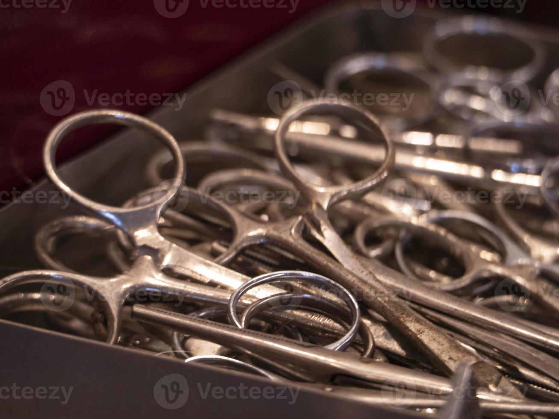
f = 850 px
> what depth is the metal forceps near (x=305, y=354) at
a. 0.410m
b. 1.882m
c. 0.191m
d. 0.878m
c. 0.191m
